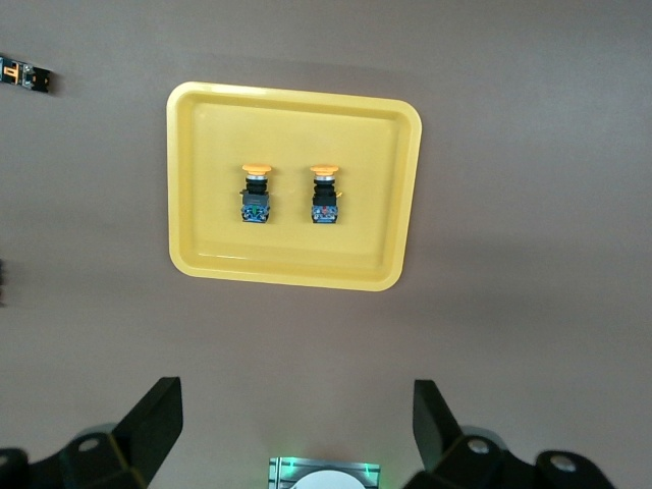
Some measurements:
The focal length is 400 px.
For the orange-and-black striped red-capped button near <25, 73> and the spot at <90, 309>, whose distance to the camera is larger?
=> The spot at <90, 309>.
